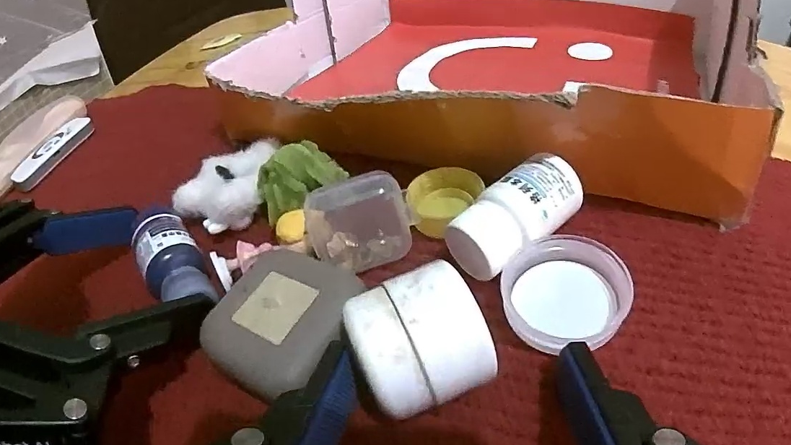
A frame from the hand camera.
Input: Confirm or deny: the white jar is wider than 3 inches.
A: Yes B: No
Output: B
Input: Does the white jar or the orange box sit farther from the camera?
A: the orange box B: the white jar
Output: A
